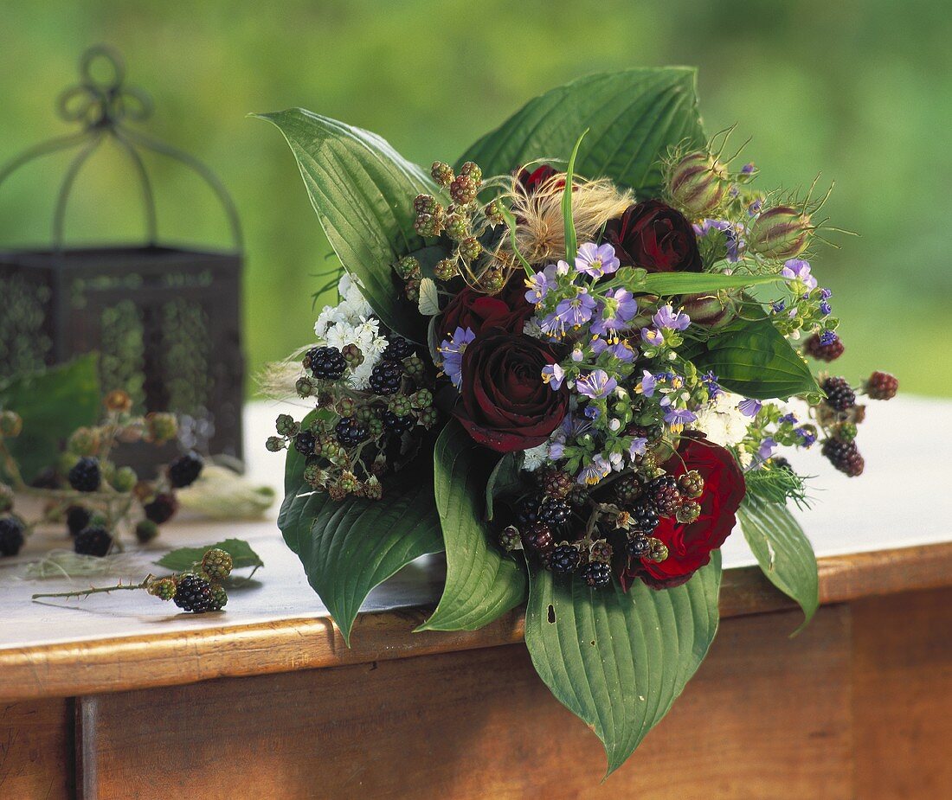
Depth reading at the dark red rose at [700, 530]? [centimetres] Maybe 82.2 cm.
Is the purple flower at [455, 354] more distant from the camera than 100 cm? Yes or no? No
Of the bouquet at [564, 382] and the green leaf at [610, 122], which one is farther from the camera? The green leaf.
